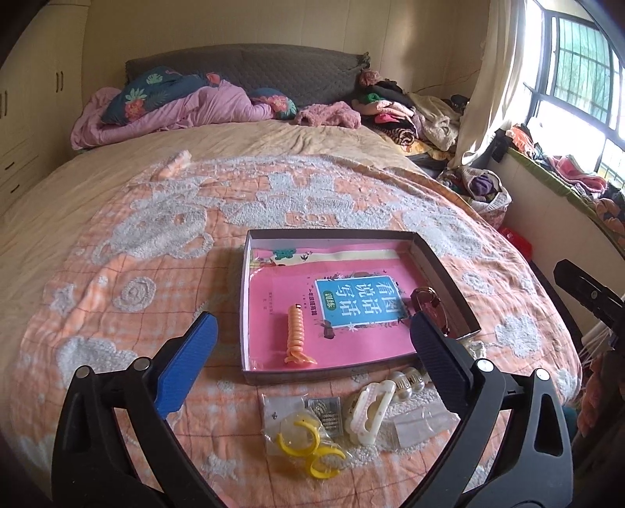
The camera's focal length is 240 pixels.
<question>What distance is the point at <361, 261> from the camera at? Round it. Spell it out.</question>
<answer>forty centimetres</answer>
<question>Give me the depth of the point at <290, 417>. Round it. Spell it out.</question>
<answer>seventeen centimetres</answer>
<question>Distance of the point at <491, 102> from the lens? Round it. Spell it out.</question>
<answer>one hundred twelve centimetres</answer>
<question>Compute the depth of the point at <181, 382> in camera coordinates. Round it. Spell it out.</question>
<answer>seven centimetres</answer>
